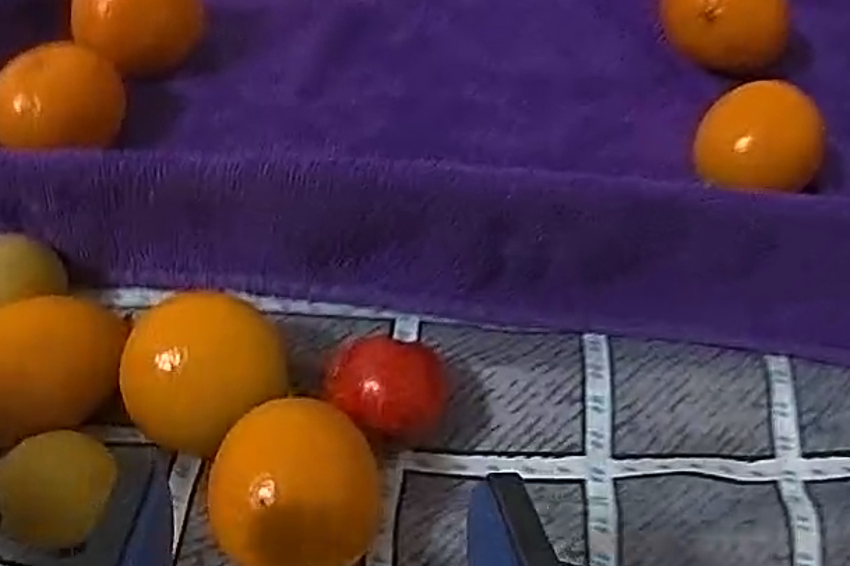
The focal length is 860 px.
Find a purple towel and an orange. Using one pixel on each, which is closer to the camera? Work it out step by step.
Purple towel: pixel (437, 103), depth ≈ 24.8 cm
Orange: pixel (297, 474), depth ≈ 14.6 cm
Comparison: 14.6 < 24.8
Answer: orange
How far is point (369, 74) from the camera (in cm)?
26.3
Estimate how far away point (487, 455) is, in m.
0.172
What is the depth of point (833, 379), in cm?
16.7
